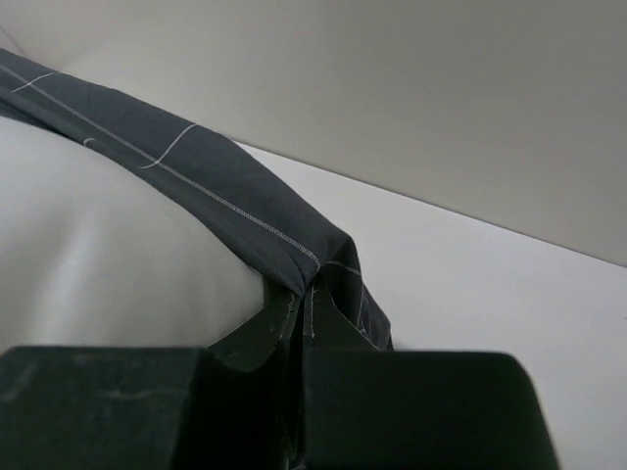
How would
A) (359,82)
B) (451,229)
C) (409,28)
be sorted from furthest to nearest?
1. (451,229)
2. (359,82)
3. (409,28)

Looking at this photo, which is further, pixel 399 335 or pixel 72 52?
pixel 72 52

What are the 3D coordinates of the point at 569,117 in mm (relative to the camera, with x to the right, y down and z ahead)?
(229, -107, 352)

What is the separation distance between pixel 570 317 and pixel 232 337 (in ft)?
1.588

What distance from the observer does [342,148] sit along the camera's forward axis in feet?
1.749

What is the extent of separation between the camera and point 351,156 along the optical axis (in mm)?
539

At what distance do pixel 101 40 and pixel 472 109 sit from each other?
1.855 ft

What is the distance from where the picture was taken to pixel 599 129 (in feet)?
1.148

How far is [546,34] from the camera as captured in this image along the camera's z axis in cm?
30.8

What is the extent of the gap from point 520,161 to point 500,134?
0.041m

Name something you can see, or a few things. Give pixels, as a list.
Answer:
- pillow [108,255]
- pillowcase [246,206]

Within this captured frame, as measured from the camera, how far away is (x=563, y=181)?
413mm

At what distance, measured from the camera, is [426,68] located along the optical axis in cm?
37.7

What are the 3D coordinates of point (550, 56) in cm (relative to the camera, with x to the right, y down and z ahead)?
(19.1, -14.8, 31.9)

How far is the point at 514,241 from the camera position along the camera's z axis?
50.4 cm

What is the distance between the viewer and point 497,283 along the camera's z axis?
0.476m

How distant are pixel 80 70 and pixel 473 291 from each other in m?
0.761

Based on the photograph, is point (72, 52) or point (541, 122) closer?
point (541, 122)
